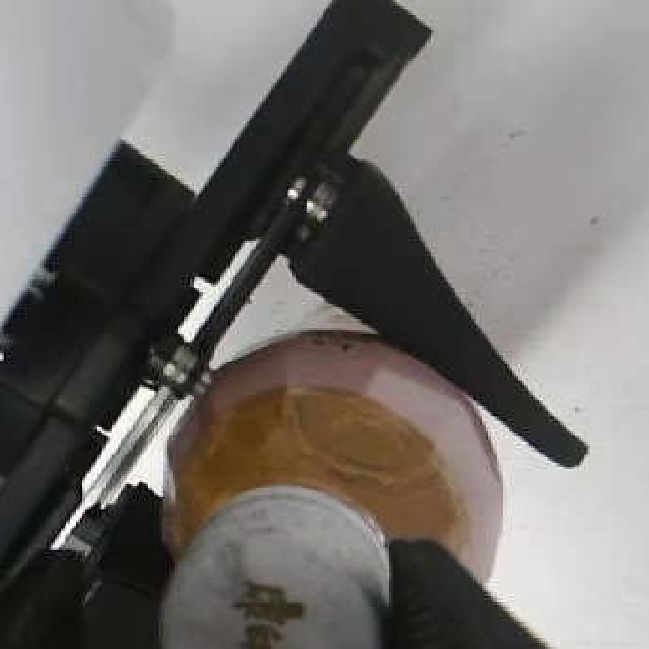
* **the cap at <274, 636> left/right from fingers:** right by 0.5 cm
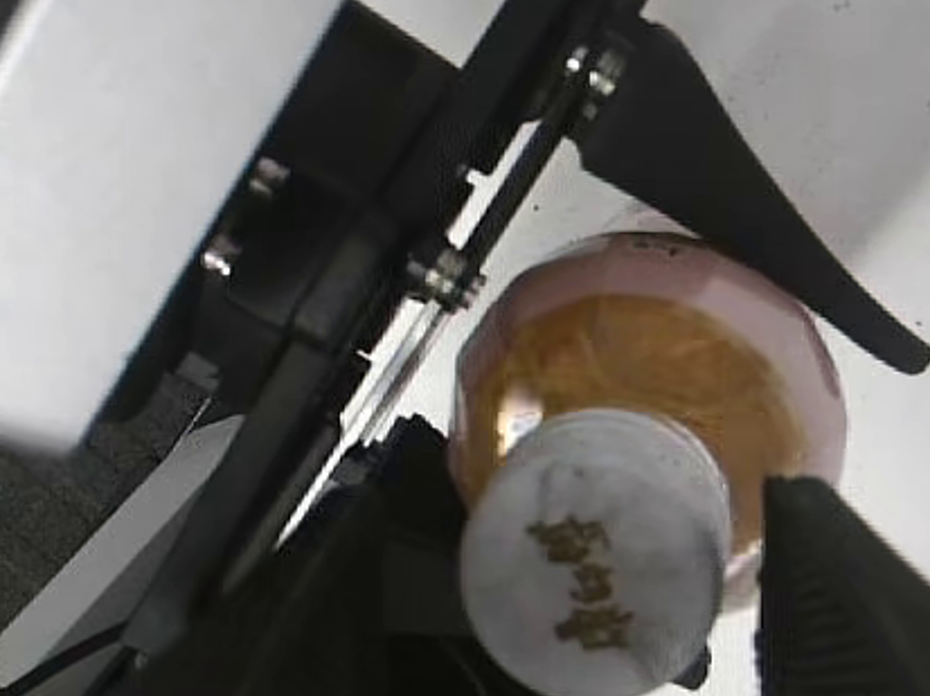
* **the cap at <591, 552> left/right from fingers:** right by 0.2 cm
